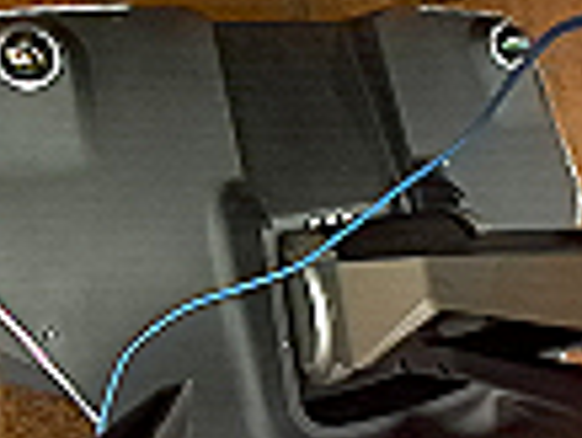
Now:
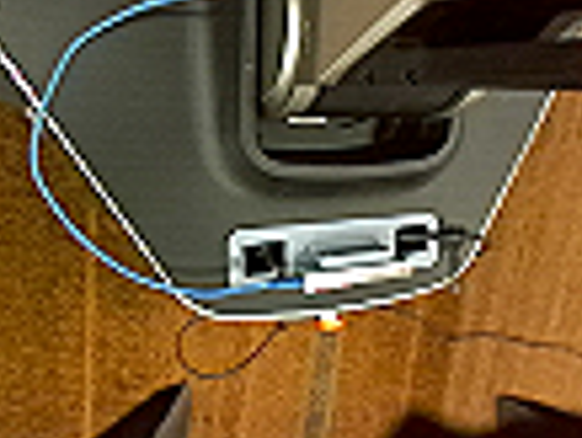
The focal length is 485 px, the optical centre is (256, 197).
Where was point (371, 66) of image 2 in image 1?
[402, 355]
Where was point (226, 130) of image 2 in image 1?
[273, 404]
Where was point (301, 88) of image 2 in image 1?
[339, 367]
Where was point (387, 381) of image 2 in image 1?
out of view
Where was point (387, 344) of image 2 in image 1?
out of view
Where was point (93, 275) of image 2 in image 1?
out of view
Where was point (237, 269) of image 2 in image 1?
out of view
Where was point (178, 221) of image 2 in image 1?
out of view
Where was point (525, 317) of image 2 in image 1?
out of view
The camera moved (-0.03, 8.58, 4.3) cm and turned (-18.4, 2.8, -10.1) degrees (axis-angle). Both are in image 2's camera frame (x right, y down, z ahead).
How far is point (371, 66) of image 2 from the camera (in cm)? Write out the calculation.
Match in image 1: (402, 355)
Lens distortion: small
Without the rotation = (402, 355) rotated by (18.4, -2.8, 10.1) degrees = (355, 213)
Shift in y = 213 - 66 = 147 px
Pixels from centre = 213 - 197 = 16 px
Depth = (focal length * move down - pixels from centre * move ahead) / shift = (485 * 8.58 - 16 * 4.3) / 147 = (4161.3 - 68.8) / 147 = 4092.5 / 147 = 27.8 cm
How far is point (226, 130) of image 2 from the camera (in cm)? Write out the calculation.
Match in image 1: (273, 404)
Lens distortion: small
Without the rotation = (273, 404) rotated by (18.4, -2.8, 10.1) degrees = (228, 236)
Shift in y = 236 - 130 = 106 px
Pixels from centre = 236 - 197 = 39 px
Depth = (focal length * move down - pixels from centre * move ahead) / shift = (485 * 8.58 - 39 * 4.3) / 106 = (4161.3 - 167.7) / 106 = 3993.6 / 106 = 37.7 cm
